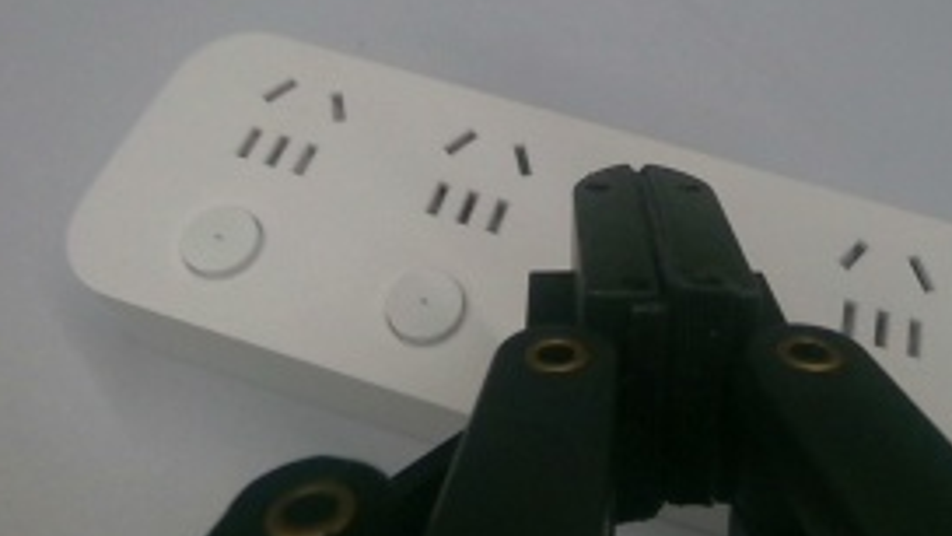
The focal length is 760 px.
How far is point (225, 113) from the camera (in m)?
0.162
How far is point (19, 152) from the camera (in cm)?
19.1
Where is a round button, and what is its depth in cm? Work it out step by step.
Pixel: (225, 232)
Endpoints: (180, 243), (260, 243)
Apparent size = 260 − 180 = 80 px
Physical size ≈ 1.5 cm
Depth = focal length × physical size / apparent size = 760 × 1.5 / 80 = 14.2 cm
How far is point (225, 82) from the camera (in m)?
0.167
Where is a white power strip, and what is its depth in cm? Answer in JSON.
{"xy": [327, 208], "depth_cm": 15.2}
